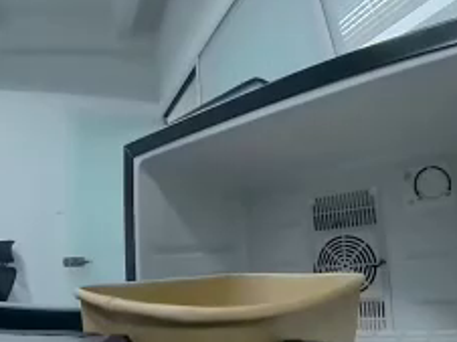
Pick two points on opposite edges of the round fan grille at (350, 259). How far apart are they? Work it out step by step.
True size ≈ 7.8 cm
Edges: (322, 248), (377, 270)
Size in pixels = √((377 − 322)² + (270 − 248)²) = 59 px
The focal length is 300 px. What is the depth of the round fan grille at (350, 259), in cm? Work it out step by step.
Distance from the camera = focal length × true size ÷ size in pixels = 300 × 7.8 ÷ 59 = 39.7 cm
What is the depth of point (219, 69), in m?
1.690
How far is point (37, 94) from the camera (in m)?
2.361
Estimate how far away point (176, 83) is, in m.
2.336
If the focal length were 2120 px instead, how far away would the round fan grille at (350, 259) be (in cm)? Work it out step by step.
Distance from the camera = focal length × true size ÷ size in pixels = 2120 × 7.8 ÷ 59 = 280.3 cm
